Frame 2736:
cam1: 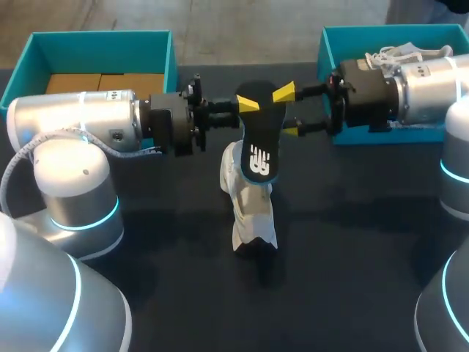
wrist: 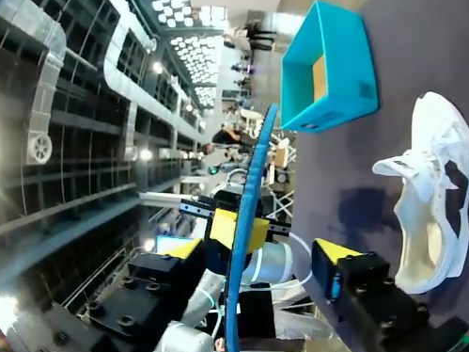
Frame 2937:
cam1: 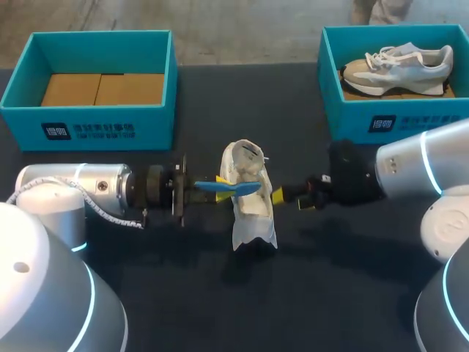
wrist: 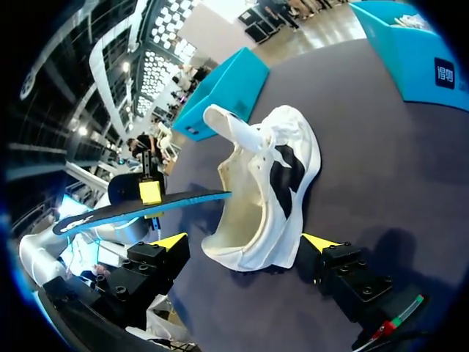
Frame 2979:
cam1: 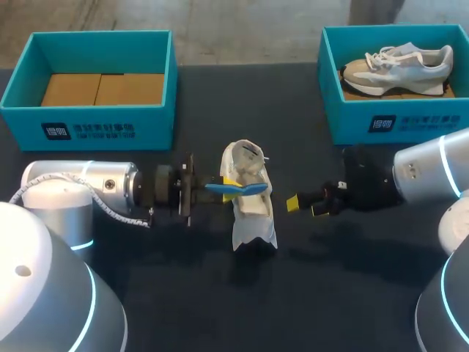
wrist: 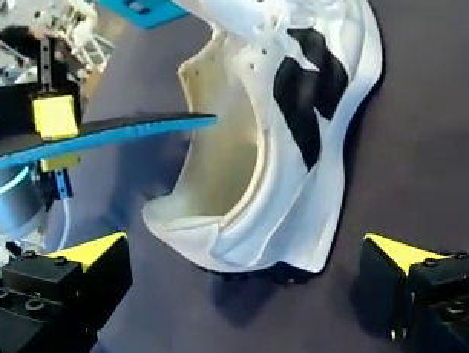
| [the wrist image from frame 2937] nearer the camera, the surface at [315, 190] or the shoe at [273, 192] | the shoe at [273, 192] |
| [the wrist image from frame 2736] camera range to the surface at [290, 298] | 1.14 m |
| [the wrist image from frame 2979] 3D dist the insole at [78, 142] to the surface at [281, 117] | 0.11 m |
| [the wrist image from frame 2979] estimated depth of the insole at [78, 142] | 0.15 m |
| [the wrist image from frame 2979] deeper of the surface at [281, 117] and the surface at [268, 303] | the surface at [268, 303] |
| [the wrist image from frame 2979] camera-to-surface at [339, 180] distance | 0.22 m |
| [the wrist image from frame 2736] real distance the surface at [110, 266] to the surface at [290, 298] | 6.17 m |
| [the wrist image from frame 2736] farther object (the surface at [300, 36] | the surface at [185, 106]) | the surface at [185, 106] |
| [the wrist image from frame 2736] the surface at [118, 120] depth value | 5.45 m |
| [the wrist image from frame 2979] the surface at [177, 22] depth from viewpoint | 0.55 m |
